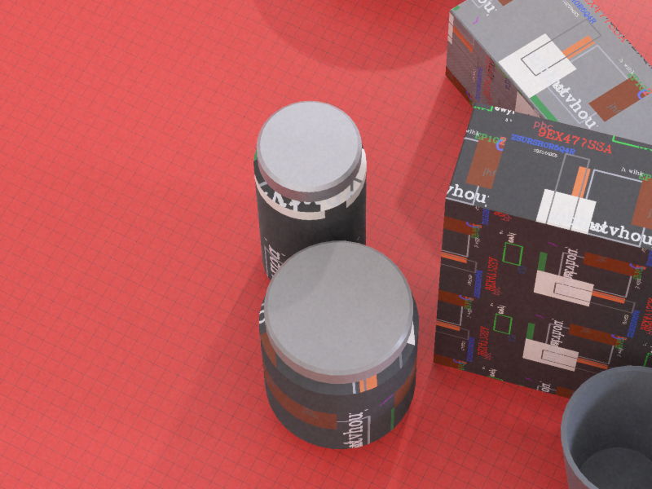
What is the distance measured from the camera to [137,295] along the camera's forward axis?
1.22 meters

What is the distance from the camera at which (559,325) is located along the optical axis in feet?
3.63

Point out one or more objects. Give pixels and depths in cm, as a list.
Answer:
- jar (308,181): 109.8 cm

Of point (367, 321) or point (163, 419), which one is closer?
point (367, 321)

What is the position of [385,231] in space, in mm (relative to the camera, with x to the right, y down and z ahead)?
(35, -8, 1236)

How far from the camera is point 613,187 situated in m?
1.02

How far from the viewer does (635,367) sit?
3.619ft

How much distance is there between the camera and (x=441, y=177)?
49.31 inches

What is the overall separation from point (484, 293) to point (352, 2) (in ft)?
0.93

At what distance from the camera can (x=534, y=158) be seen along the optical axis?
3.378ft

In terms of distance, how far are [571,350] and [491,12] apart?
0.21 m

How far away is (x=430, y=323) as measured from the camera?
3.963 ft

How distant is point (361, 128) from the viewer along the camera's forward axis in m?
1.27

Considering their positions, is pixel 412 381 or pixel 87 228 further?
pixel 87 228

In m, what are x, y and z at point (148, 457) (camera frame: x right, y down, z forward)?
(-0.100, 0.120, 1.173)

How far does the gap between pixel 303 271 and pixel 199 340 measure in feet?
0.40

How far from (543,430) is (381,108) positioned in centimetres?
23.0

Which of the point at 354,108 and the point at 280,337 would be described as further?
the point at 354,108
